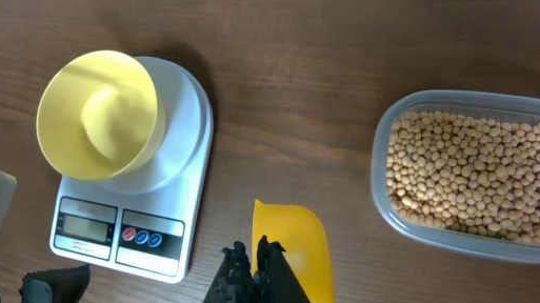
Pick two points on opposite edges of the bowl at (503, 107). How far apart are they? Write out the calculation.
Physical size ≈ 12.0 cm
Opposite edges: (474, 254), (485, 93)
Size in pixels = sqrt((485 - 474)^2 + (254 - 93)^2) = 161 px
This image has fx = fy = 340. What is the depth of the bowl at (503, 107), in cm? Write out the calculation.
Depth = focal length * physical size / size in pixels = 340 * 12.0 / 161 = 25.3 cm
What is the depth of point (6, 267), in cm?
37.8
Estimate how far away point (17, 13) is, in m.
0.44
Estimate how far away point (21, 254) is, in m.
0.38
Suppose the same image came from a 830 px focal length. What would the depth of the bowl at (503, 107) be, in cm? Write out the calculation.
Depth = focal length * physical size / size in pixels = 830 * 12.0 / 161 = 61.9 cm
